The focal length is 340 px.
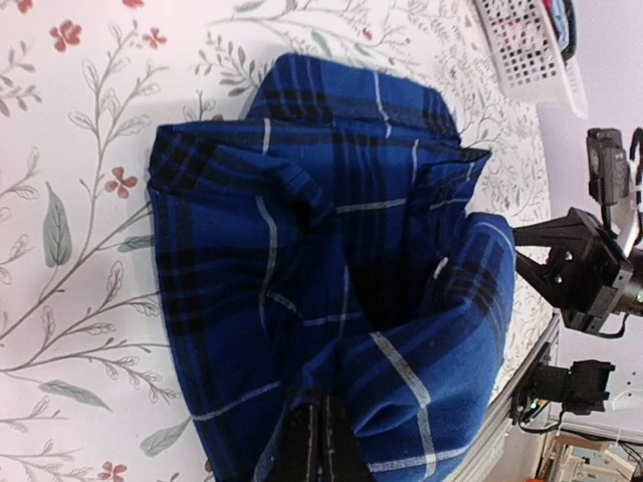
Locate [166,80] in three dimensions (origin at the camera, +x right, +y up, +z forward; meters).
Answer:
(-0.074, 0.076, 0.144)

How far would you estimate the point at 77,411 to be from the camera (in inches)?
4.48

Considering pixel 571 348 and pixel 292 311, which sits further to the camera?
pixel 571 348

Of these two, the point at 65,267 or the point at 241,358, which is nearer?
the point at 65,267

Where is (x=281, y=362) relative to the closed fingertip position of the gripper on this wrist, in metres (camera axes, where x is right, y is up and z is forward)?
(-0.018, -0.010, 0.067)

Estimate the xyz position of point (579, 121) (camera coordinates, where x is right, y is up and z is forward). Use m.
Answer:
(0.517, 0.229, 0.517)

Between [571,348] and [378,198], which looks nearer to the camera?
[378,198]

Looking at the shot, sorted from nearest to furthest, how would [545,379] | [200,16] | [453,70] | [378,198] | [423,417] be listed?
[423,417]
[200,16]
[378,198]
[453,70]
[545,379]

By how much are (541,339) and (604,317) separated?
416mm

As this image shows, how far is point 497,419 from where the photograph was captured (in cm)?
39.9

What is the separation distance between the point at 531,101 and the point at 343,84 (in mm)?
350

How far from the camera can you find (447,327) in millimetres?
115

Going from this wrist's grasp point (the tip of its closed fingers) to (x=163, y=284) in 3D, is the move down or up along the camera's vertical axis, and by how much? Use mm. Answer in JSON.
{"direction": "up", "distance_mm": 31}

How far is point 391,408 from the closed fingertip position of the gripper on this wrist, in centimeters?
2.4

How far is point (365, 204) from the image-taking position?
0.199m

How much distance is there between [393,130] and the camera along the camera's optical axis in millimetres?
205

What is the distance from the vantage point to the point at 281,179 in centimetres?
15.9

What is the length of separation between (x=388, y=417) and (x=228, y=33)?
19.7 cm

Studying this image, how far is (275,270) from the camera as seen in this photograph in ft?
0.533

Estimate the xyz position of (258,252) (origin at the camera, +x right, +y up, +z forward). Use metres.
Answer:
(-0.027, -0.007, 0.155)

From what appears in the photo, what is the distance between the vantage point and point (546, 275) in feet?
0.778

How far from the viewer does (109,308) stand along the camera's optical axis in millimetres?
128

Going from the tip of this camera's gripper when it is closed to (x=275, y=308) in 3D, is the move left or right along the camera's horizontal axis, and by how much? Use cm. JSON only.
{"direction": "left", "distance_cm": 2.1}

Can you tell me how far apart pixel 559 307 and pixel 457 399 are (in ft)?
0.603

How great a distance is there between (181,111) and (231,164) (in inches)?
1.60

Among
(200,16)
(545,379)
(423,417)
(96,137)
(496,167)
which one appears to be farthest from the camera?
(545,379)
